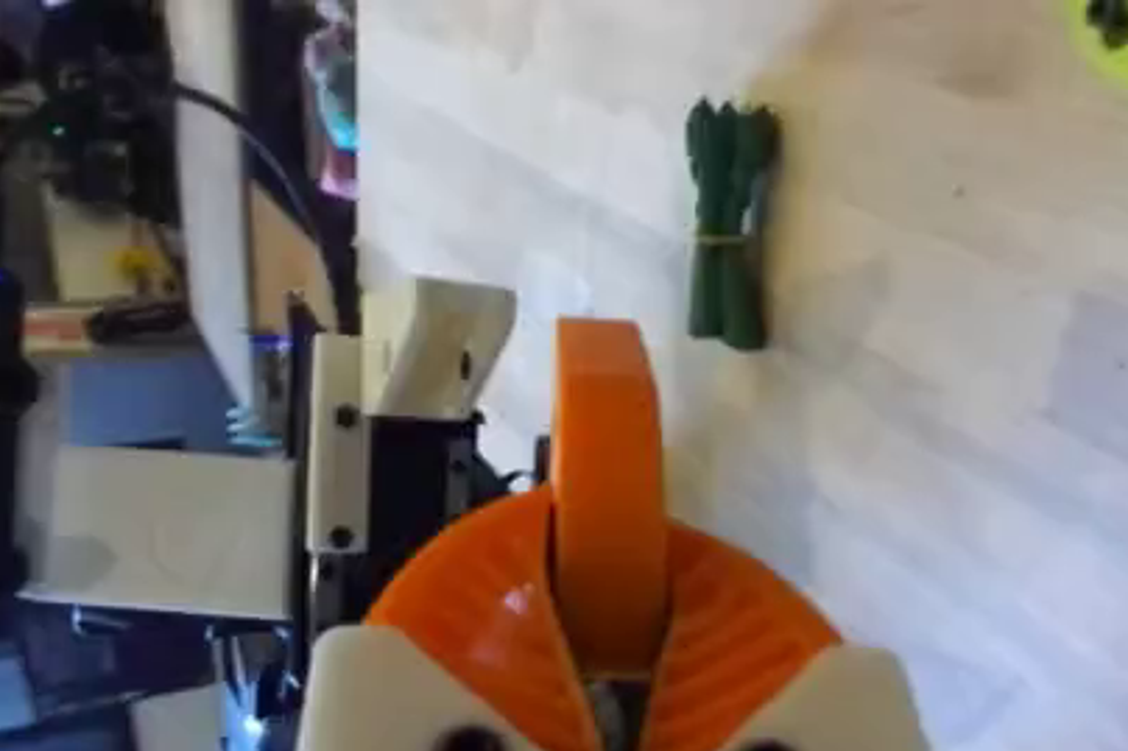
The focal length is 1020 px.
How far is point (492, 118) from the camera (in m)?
0.64
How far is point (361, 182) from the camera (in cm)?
91.6
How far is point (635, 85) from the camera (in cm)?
49.0
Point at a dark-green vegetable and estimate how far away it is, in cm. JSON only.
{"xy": [727, 221], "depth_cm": 40.7}
